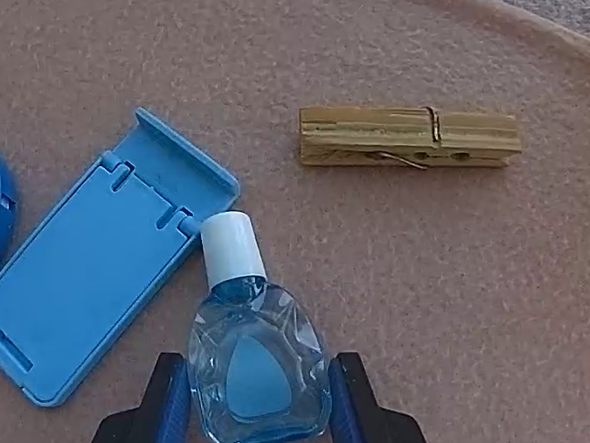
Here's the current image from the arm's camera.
Query: If the small bottle at <256, 357> and the white cap at <227, 235> were each laid flat in a case, which would need the longer case, the white cap at <227, 235> or the small bottle at <256, 357>?
Result: the small bottle
Query: A slot cut to match the width of the small bottle at <256, 357> is used for the white cap at <227, 235>. Is the slot too wide or too narrow for it?
Result: too wide
